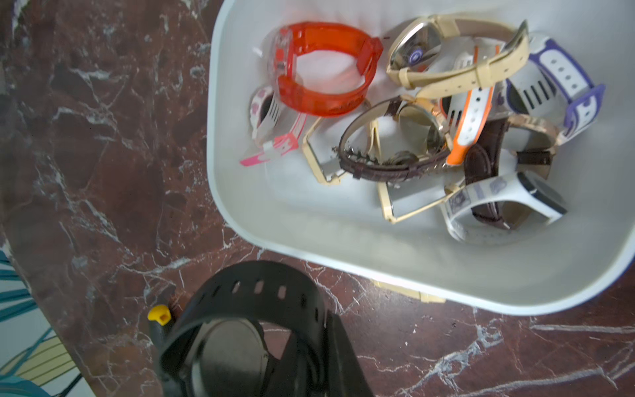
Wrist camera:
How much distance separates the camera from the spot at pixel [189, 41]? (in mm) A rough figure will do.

212 mm

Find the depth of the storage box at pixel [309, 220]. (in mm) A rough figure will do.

190 mm

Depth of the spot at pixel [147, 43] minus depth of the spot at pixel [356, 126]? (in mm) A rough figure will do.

64 mm

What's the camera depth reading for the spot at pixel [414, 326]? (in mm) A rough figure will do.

212 mm

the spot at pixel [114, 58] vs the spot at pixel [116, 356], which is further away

the spot at pixel [116, 356]

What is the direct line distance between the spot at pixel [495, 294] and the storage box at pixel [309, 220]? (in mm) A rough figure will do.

133 mm

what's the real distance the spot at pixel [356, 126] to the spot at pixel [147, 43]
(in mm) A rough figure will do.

230 mm

